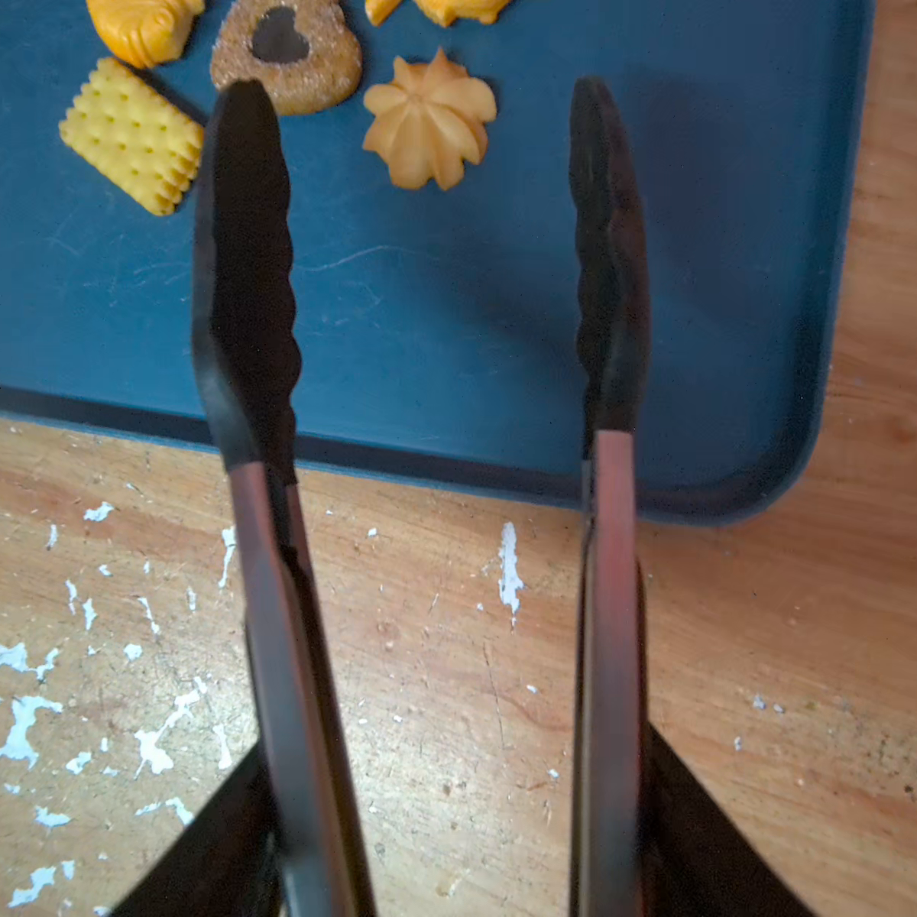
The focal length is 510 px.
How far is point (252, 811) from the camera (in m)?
0.073
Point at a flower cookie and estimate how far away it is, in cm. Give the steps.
Position in the image: (426, 120)
Edge pixels: (388, 168), (469, 74)
Size in the image = √((469 - 388)² + (168 - 74)²) = 124 px
Actual size ≈ 4.0 cm
Distance from the camera = focal length · actual size / size in the image = 510 · 4.0 / 124 = 16.5 cm
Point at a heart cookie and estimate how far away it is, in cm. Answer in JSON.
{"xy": [290, 49], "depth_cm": 17.5}
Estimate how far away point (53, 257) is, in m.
0.192
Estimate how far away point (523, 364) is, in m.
0.177
